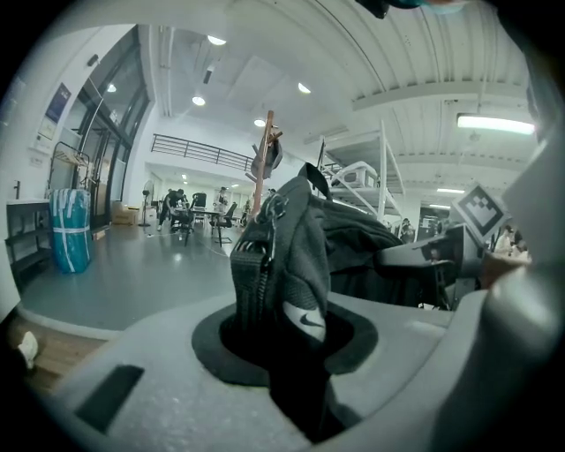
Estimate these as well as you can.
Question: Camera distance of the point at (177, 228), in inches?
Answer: 130.4 in

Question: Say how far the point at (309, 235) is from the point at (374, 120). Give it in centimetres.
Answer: 260.0 cm

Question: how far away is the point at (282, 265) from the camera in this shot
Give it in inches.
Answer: 2.9 in

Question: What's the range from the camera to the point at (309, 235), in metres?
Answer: 0.089 m

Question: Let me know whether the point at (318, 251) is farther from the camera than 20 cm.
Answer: no

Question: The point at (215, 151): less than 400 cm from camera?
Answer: no

